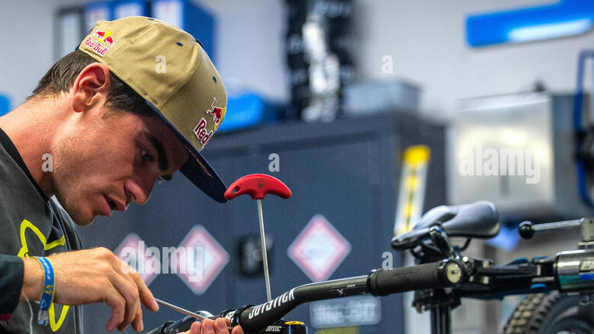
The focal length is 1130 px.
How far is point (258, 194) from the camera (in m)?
1.291
